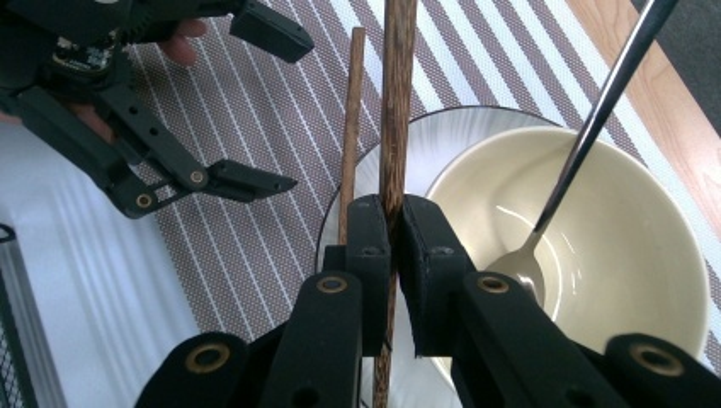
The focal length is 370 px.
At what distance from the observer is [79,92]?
0.442ft

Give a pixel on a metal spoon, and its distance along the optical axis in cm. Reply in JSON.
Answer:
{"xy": [597, 119], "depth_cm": 14.6}

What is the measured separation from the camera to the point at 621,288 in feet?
0.569

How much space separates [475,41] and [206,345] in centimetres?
24.9

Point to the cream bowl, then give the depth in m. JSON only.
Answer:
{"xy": [631, 255], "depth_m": 0.169}

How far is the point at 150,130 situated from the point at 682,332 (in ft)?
0.741

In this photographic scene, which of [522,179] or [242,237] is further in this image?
[242,237]

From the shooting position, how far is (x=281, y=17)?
7.59 inches

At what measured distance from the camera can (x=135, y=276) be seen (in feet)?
0.677

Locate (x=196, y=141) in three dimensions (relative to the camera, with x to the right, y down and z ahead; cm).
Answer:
(-9.8, -3.7, 22.3)

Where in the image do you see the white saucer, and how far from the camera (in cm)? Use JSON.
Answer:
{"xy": [442, 138], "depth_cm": 21.1}

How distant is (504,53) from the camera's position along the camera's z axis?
0.797ft

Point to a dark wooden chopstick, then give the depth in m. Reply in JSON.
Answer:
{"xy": [395, 102], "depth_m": 0.090}

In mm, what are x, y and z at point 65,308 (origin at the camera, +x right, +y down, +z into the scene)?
(-162, 58, 202)

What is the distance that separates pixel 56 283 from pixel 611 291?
291 mm

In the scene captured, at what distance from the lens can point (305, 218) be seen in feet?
0.711

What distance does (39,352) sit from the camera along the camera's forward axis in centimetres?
19.7

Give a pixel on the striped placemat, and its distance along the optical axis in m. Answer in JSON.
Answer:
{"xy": [281, 94], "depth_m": 0.231}

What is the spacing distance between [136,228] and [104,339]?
2.42 inches

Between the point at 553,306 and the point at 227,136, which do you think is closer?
the point at 553,306

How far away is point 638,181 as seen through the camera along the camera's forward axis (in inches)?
6.16

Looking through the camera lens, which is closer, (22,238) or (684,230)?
(684,230)
